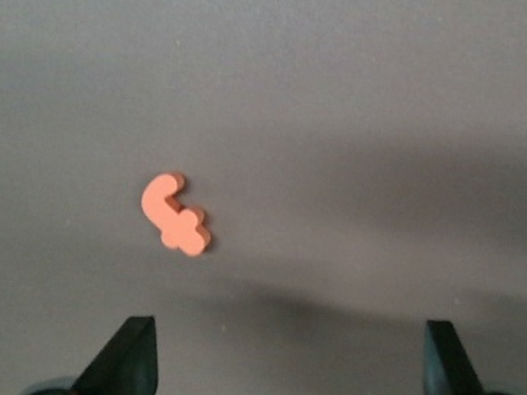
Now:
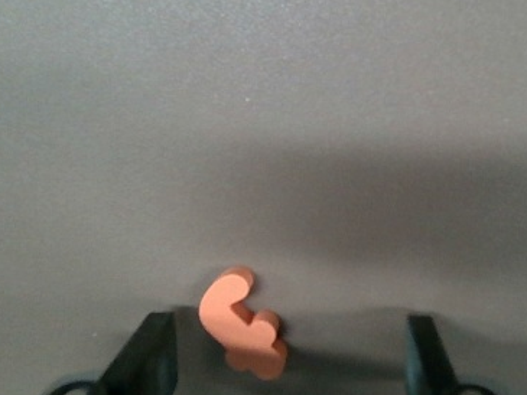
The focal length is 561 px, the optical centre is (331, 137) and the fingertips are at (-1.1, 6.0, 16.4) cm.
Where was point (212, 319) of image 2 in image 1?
[151, 208]
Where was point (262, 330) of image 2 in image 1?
[188, 217]
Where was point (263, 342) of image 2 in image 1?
[188, 226]
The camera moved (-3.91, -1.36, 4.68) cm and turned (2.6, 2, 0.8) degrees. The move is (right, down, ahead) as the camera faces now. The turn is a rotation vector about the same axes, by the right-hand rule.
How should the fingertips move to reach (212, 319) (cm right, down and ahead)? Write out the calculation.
Same point in image 1: (151, 208)
Lens distortion: small
Corrected for the turn = (151, 208) rotated by (-2.6, -2, -0.8) degrees = (129, 238)
Parallax in x = 129 − 212 = -83 px
Pixels from centre = 129 − 331 = -202 px
Depth = (focal length × move right − pixels from centre × move ahead) ÷ parallax = (561 × (-3.91) − (-202) × 4.68) ÷ (-83) = (-2193.51 − (-945.36)) ÷ (-83) = -1248.15 ÷ (-83) = 15.0 cm
Right of the camera = (x − centre x) × depth ÷ focal length = (212 − 331) × 15.0 ÷ 561 = -3.2 cm
Down from the camera = (y − centre y) × depth ÷ focal length = (319 − 137) × 15.0 ÷ 561 = 4.9 cm
Offset = (right, down, depth) − fingertips = (-3.2, 4.9, 15.0) − (-1.1, 6.0, 16.4) = (-2.1, -1.1, -1.4) cm
Between the fingers? maybe
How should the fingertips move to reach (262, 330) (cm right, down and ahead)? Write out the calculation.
Same point in image 1: (188, 217)
Lens distortion: small
Corrected for the turn = (188, 217) rotated by (-2.6, -2, -0.8) degrees = (167, 246)
Parallax in x = 167 − 262 = -95 px
Pixels from centre = 167 − 331 = -164 px
Depth = (focal length × move right − pixels from centre × move ahead) ÷ parallax = (561 × (-3.91) − (-164) × 4.68) ÷ (-95) = (-2193.51 − (-767.52)) ÷ (-95) = -1425.99 ÷ (-95) = 15.0 cm
Right of the camera = (x − centre x) × depth ÷ focal length = (262 − 331) × 15.0 ÷ 561 = -1.8 cm
Down from the camera = (y − centre y) × depth ÷ focal length = (330 − 137) × 15.0 ÷ 561 = 5.2 cm
Offset = (right, down, depth) − fingertips = (-1.8, 5.2, 15.0) − (-1.1, 6.0, 16.4) = (-0.7, -0.8, -1.4) cm
Between the fingers? yes
